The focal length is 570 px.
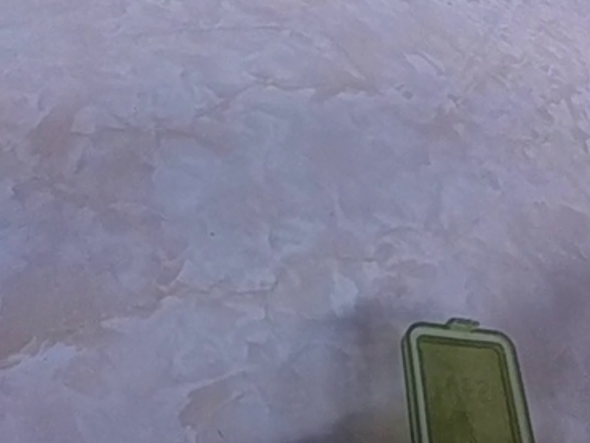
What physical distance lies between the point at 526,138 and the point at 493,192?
5.6 cm

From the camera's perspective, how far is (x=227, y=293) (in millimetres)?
139

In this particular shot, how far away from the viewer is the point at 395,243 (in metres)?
0.169

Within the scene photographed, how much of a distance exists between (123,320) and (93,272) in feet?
0.048

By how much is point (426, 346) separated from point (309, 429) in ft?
0.107

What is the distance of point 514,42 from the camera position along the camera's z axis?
316 millimetres

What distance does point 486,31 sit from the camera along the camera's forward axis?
12.22 inches

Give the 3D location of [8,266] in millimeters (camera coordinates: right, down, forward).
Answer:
(-68, 10, 122)

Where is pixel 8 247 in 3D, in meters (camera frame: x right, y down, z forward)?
(-0.070, 0.006, 0.126)

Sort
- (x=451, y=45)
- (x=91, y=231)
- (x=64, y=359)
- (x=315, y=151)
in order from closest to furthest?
(x=64, y=359)
(x=91, y=231)
(x=315, y=151)
(x=451, y=45)

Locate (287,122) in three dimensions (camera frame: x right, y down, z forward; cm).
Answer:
(-0.3, -3.3, 18.9)

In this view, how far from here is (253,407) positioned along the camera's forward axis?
12.1cm

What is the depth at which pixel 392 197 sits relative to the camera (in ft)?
0.597

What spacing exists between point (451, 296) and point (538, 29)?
0.275m

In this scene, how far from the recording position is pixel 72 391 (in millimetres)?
110

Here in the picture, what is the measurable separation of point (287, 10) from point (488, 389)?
0.613ft

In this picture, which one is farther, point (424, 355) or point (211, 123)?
point (211, 123)

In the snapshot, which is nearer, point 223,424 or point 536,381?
point 223,424

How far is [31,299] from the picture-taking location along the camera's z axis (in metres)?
0.119

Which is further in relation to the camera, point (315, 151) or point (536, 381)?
point (315, 151)

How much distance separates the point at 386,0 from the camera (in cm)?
28.5

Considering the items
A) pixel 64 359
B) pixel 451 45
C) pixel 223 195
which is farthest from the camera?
pixel 451 45

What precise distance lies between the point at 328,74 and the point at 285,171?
0.064 m
